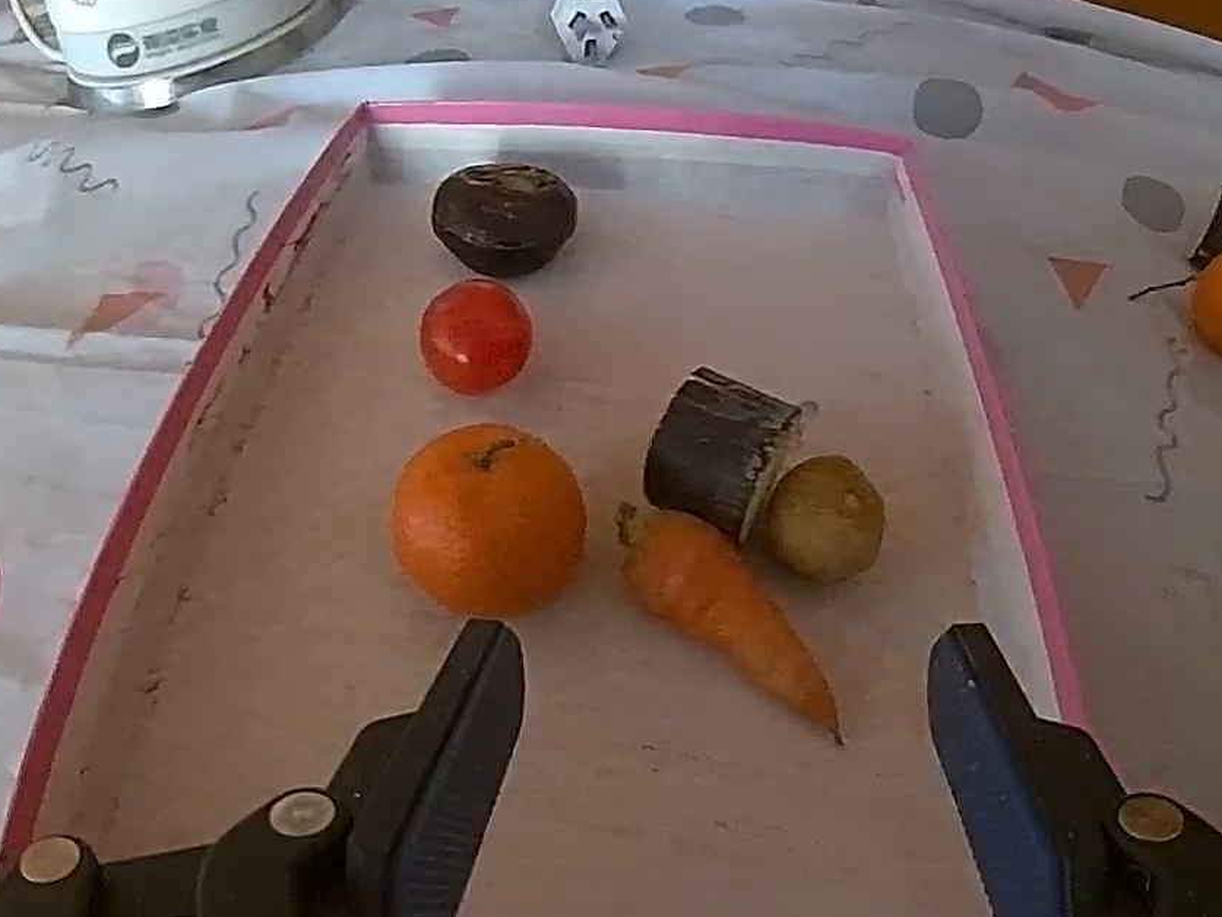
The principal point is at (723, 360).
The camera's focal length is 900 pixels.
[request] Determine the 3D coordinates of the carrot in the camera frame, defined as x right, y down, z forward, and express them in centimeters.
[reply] (0.2, 4.3, 17.3)
